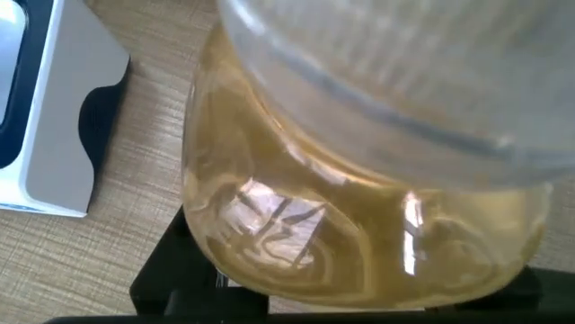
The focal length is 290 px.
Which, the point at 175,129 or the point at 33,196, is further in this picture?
the point at 175,129

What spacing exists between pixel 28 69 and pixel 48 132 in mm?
27

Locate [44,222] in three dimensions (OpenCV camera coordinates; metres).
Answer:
(-0.133, 0.034, 0.161)

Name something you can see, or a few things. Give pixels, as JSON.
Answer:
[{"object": "bottle", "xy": [360, 207]}]

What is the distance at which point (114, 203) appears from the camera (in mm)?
166

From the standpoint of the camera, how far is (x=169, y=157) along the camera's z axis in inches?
6.91

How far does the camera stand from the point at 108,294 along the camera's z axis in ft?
0.506

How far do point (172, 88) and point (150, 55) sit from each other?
0.095ft

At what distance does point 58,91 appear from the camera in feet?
0.414

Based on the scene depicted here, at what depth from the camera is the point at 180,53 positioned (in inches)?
7.66

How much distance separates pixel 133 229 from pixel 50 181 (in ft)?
0.160

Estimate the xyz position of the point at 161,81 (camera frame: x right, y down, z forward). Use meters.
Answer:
(-0.080, -0.051, 0.188)

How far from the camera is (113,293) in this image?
0.154 m

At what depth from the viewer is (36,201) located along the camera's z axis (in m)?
0.123

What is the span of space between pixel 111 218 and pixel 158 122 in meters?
0.061

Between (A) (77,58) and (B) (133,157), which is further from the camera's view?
(B) (133,157)

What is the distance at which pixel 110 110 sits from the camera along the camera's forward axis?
16.4 centimetres
